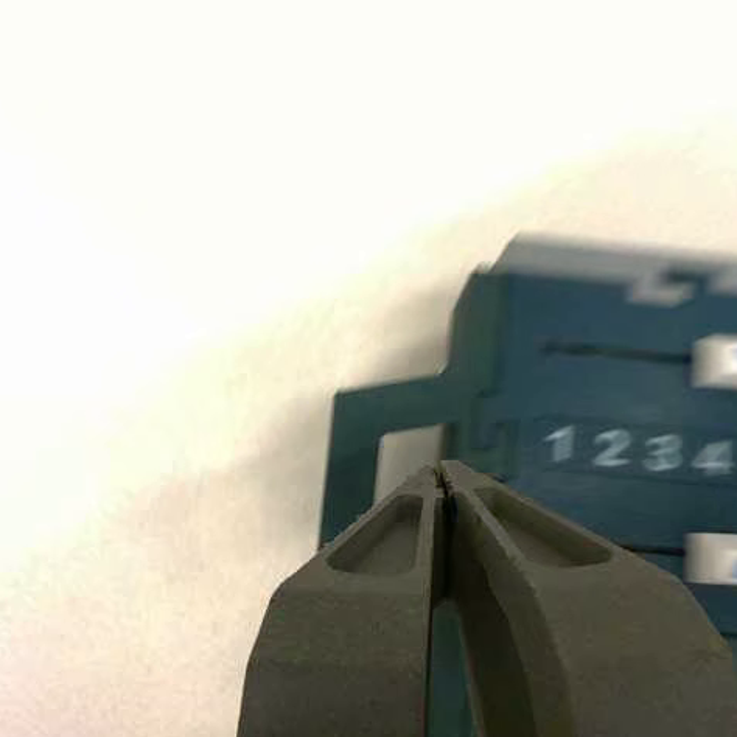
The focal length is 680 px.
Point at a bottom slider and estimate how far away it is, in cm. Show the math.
Pixel: (731, 560)
Edges: (734, 534), (734, 585)
Size in pixels = 585 − 534 = 51 px
Physical size ≈ 1.5 cm
Depth = focal length × physical size / size in pixels = 680 × 1.5 / 51 = 20.0 cm
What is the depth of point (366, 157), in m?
0.301
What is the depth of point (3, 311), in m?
0.296
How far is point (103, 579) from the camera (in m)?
0.284
